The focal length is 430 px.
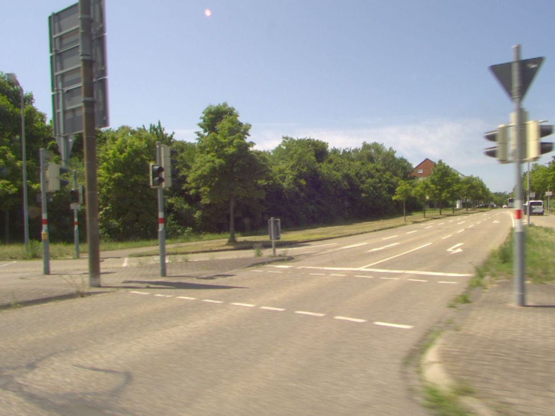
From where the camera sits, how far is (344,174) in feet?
186

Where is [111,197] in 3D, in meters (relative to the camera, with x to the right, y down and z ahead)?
(-12.97, -0.76, 34.63)

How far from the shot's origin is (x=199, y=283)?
10.5 m

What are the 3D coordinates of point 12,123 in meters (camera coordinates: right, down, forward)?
(-16.98, -5.18, 28.96)

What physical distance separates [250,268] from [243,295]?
186 inches

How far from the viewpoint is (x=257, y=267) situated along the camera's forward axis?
1369 centimetres

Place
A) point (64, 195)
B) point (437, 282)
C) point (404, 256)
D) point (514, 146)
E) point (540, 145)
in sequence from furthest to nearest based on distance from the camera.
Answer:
point (64, 195), point (404, 256), point (437, 282), point (514, 146), point (540, 145)

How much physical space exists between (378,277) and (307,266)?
3215mm

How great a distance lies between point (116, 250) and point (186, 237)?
25.3ft

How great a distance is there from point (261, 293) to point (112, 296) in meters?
2.95

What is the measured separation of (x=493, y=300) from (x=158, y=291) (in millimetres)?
6680

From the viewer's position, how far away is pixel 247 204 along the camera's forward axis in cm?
3668

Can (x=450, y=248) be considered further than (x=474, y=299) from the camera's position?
Yes

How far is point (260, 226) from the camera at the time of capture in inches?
1642

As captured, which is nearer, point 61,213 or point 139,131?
point 61,213

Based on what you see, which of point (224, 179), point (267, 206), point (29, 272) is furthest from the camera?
point (267, 206)

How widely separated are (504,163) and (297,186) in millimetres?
42976

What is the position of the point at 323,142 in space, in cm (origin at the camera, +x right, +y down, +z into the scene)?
(674, -914, 6197)

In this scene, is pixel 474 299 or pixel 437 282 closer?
pixel 474 299

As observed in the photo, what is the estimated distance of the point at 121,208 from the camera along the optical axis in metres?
35.9

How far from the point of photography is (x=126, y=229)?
103ft

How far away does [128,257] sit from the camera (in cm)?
1917

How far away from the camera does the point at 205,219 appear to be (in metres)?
36.1
